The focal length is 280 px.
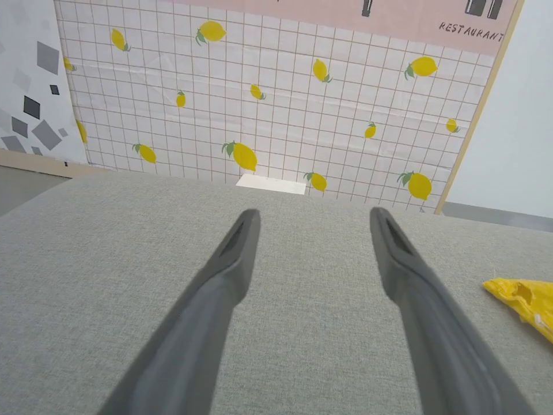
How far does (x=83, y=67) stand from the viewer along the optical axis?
896 millimetres

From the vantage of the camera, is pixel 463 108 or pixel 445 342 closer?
pixel 445 342

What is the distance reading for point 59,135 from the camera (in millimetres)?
1033

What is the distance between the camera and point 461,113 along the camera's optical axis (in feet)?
2.520

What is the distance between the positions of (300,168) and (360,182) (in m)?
0.206

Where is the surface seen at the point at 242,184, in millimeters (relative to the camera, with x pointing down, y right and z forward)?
(-77, -112, 933)

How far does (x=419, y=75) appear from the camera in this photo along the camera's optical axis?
0.742m

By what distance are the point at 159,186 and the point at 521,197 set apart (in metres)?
1.305

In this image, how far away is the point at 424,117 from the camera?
31.26 inches

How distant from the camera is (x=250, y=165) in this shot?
0.974 metres

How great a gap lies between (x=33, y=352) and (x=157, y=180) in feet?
0.915

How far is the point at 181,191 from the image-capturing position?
42.4 centimetres

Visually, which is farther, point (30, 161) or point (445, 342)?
point (30, 161)

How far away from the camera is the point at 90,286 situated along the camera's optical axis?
267 mm

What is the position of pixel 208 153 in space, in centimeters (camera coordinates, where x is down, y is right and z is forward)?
(-18.4, -23.1, 97.9)

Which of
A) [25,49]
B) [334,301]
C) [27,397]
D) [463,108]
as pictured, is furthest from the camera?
[25,49]

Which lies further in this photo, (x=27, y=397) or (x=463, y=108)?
(x=463, y=108)

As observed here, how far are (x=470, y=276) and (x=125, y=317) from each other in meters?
0.348

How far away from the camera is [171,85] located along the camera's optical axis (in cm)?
88.1

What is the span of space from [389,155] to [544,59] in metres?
0.606

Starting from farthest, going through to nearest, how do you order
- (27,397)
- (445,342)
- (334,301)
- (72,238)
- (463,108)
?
(463,108) → (72,238) → (334,301) → (27,397) → (445,342)

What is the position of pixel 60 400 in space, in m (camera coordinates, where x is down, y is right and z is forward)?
(0.124, -0.139, 0.190)

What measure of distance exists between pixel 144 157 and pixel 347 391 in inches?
40.19
